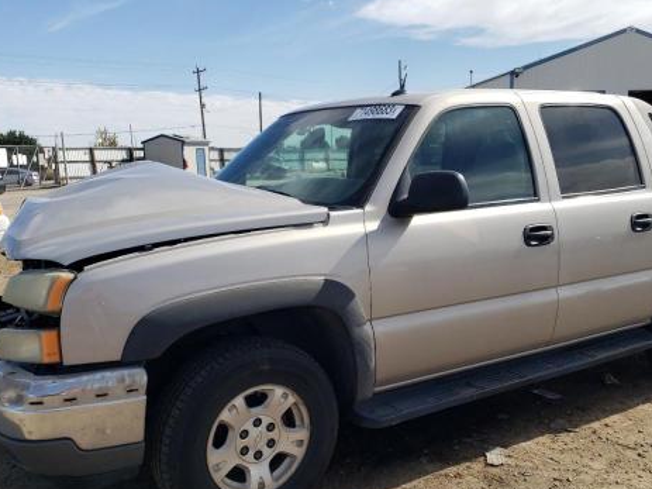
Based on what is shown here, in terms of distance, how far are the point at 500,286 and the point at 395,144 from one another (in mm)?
905

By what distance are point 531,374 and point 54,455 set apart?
7.88 feet

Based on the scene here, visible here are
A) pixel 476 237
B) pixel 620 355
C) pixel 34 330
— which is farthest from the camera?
pixel 620 355

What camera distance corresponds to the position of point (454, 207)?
3126 millimetres

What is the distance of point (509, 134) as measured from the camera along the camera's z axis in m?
3.79

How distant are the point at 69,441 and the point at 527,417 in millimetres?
2710

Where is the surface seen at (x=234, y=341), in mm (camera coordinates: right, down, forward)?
(-377, 402, 2894)

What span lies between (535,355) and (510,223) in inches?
34.7

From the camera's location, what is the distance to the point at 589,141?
410 centimetres

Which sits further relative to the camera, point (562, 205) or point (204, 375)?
point (562, 205)

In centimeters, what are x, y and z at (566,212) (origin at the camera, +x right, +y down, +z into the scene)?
(132, -18, 379)

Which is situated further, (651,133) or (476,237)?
(651,133)

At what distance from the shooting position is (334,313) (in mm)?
3067

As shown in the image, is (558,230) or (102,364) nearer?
(102,364)

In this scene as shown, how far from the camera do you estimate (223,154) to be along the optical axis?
25.9 metres

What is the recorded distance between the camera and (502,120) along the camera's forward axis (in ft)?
12.4

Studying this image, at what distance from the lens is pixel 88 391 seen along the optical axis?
255cm

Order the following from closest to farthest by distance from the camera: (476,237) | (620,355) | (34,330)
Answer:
(34,330), (476,237), (620,355)

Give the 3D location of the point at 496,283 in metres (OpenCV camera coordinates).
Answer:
(0.87, 0.20, 3.51)

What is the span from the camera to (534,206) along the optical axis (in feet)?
12.1

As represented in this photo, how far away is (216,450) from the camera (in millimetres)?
2825

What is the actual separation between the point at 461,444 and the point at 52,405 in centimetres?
221

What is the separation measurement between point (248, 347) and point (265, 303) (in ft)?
0.63
